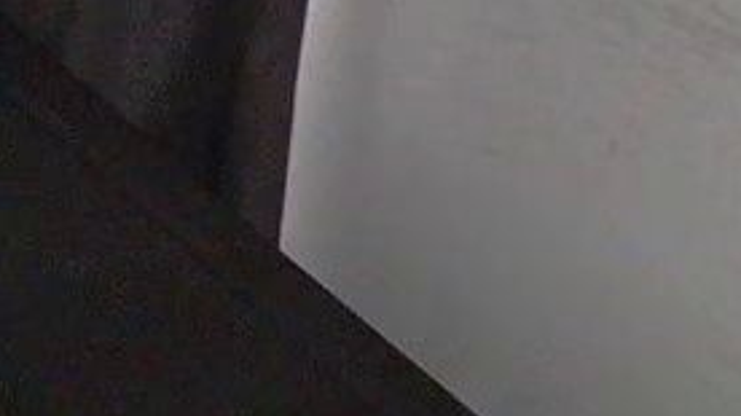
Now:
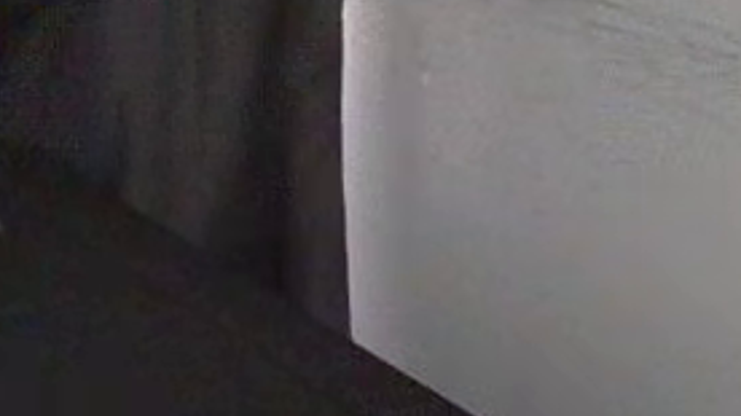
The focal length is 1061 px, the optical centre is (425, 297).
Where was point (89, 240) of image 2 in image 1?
[30, 113]
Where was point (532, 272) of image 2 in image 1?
[474, 210]
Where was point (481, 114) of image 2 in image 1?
[449, 41]
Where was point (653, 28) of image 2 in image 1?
out of view
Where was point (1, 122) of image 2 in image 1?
out of view
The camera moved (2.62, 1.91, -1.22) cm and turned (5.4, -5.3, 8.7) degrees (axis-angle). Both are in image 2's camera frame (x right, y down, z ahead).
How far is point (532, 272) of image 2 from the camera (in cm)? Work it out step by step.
In image 1: (474, 210)
Lens distortion: small
Without the rotation = (474, 210) rotated by (-5.4, 5.3, -8.7) degrees = (566, 296)
Shift in x = 566 − 532 = 34 px
Pixels from centre = 566 − 425 = 141 px
Depth = (focal length × move right − pixels from centre × move ahead) ÷ shift = (1061 × 2.62 − 141 × (-1.22)) ÷ 34 = (2779.82 − (-172.02)) ÷ 34 = 2951.84 ÷ 34 = 86.8 cm
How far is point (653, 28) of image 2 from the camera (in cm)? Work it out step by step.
In image 1: out of view, so can't triangulate
Depth ≈ 73.8 cm
